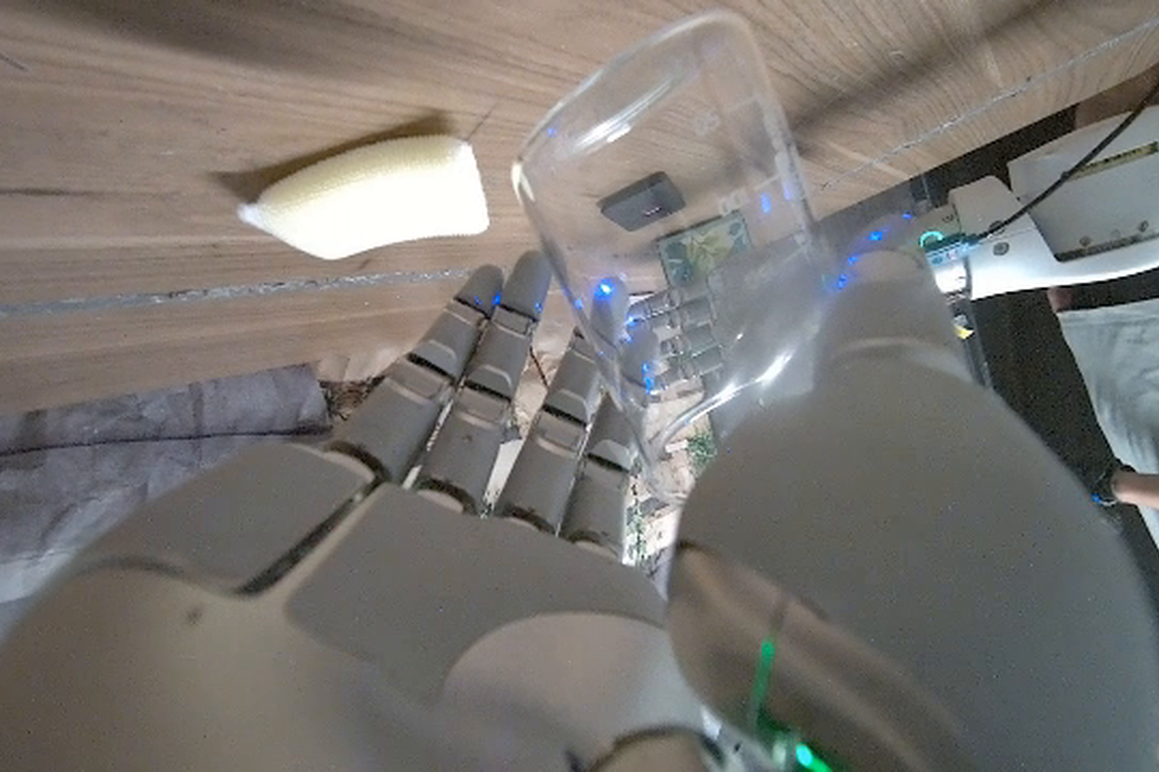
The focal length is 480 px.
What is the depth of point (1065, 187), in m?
0.281
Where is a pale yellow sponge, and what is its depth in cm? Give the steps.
Location: (372, 194)
Edge pixels: (244, 221), (479, 178)
Size in the image = √((479 − 244)² + (221 − 178)²) = 239 px
Actual size ≈ 10.4 cm
Depth = focal length × actual size / size in the image = 480 × 10.4 / 239 = 20.9 cm
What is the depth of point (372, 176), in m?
0.211
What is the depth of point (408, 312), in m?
0.500
